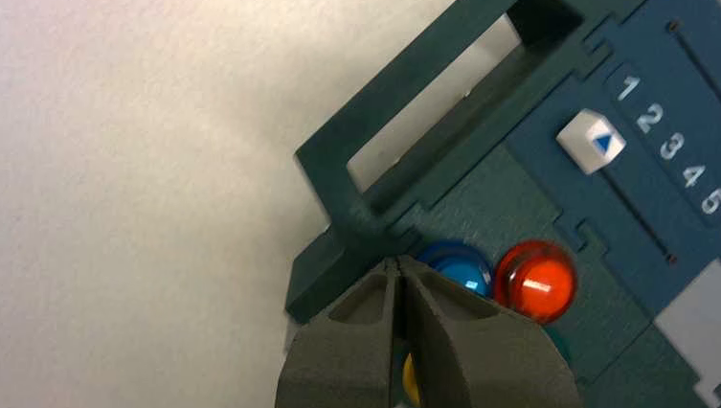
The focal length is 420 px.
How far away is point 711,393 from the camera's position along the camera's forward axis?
168 millimetres

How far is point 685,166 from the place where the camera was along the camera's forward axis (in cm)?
15.3

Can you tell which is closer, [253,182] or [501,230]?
[501,230]

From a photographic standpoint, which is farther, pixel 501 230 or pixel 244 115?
pixel 244 115

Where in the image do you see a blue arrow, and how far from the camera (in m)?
(606,143), 0.132 m

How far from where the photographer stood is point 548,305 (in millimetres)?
143

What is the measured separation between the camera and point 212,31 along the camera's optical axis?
212 millimetres

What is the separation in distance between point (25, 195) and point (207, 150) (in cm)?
9.3

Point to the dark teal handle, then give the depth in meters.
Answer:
(393, 93), 0.134 meters

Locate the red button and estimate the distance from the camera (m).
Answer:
[536,282], 0.142 m

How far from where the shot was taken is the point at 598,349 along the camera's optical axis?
0.518 ft

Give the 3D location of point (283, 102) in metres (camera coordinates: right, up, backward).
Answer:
(-0.040, 0.053, -0.220)

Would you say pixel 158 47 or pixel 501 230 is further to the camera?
pixel 158 47

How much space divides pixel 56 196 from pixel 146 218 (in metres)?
0.045

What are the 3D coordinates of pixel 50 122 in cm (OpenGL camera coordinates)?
(-15.5, 4.1, -20.9)

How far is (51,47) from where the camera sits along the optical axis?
20.5 cm

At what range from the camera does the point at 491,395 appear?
0.226ft

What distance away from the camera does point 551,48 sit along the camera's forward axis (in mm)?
147

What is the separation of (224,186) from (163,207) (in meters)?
0.034

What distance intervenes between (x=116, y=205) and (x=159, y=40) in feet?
0.287

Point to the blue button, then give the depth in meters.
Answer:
(459, 267), 0.138 meters
